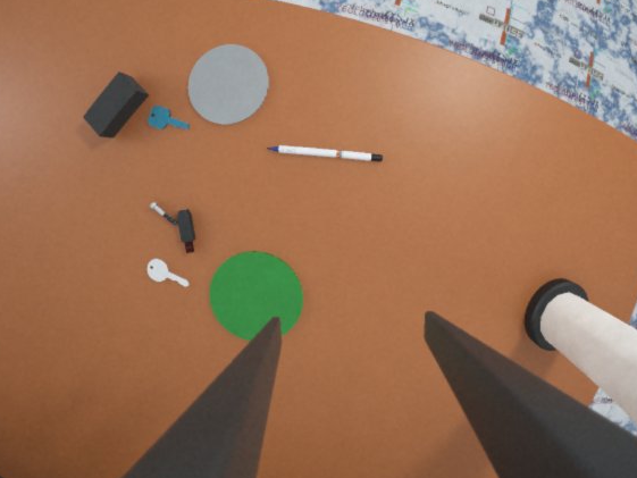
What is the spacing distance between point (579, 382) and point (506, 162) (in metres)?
0.334

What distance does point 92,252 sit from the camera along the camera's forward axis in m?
0.412

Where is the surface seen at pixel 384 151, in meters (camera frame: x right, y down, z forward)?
(0.067, -0.089, 0.390)

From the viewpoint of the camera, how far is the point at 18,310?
428 millimetres

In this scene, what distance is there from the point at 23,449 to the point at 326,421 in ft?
1.768

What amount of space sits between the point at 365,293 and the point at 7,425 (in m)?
0.636

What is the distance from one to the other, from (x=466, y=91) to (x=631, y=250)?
0.316m

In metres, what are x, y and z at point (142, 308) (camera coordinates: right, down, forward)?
(-0.205, 0.081, 0.424)

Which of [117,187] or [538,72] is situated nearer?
[117,187]

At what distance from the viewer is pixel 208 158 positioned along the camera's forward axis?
39.2 centimetres

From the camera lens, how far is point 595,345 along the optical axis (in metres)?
0.295

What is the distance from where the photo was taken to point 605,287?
1.377 feet

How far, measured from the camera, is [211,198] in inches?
15.74

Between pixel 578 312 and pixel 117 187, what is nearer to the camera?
pixel 578 312

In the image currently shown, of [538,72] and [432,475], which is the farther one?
[538,72]

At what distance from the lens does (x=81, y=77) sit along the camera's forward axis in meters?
0.373

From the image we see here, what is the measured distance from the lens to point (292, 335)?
42.8 centimetres
